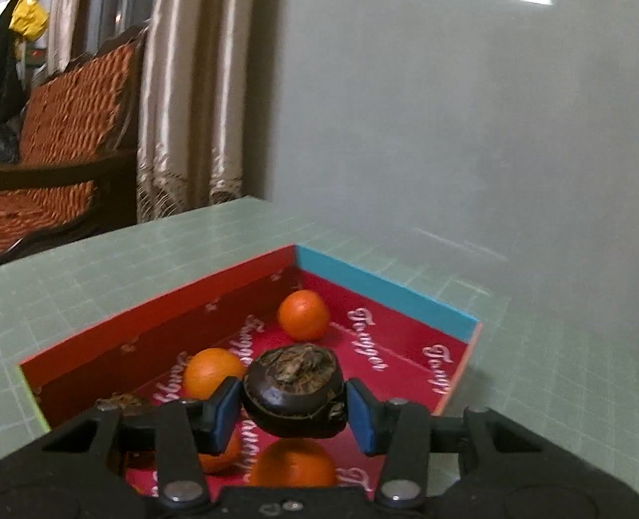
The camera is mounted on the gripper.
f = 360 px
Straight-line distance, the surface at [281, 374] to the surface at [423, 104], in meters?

0.469

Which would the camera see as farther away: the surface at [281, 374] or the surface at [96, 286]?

surface at [96, 286]

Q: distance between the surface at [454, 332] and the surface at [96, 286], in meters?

0.319

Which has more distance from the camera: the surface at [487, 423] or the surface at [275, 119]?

surface at [275, 119]

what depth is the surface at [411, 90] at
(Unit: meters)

0.478

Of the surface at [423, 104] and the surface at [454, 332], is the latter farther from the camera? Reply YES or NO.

NO

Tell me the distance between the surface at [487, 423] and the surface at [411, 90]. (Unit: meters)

0.498

